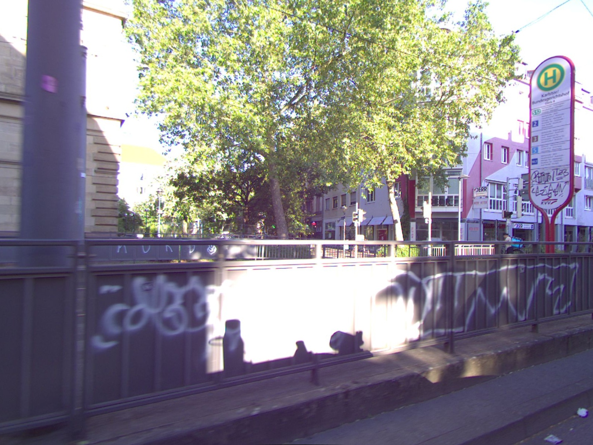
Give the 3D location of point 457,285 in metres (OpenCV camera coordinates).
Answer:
(1.47, 0.55, 3.31)

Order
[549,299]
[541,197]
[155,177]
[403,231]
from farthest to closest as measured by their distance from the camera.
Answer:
[155,177]
[403,231]
[541,197]
[549,299]

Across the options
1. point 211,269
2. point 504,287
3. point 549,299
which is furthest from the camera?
point 211,269

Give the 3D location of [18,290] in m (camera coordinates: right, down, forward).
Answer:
(-5.75, 1.35, 7.62)

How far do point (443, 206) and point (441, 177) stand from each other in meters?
2.56

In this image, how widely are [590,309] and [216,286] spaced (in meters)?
6.98

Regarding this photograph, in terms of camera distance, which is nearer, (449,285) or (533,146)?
(449,285)

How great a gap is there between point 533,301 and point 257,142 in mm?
13649

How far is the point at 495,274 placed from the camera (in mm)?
3634

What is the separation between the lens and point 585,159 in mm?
40579

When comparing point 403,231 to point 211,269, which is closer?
point 211,269

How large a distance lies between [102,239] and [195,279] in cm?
826

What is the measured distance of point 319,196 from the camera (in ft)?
173

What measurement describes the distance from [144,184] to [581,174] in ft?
213

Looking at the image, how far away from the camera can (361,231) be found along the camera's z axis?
130 feet

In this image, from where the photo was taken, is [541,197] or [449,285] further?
[541,197]

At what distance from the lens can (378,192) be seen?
1406 inches

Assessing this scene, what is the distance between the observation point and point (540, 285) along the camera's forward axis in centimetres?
405

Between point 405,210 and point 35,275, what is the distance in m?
27.4

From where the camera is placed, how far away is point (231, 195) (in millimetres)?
32320

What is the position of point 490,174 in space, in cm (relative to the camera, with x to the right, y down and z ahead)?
(1695, -409, 3175)

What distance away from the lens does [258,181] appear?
29.7 metres

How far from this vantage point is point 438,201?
29399 millimetres
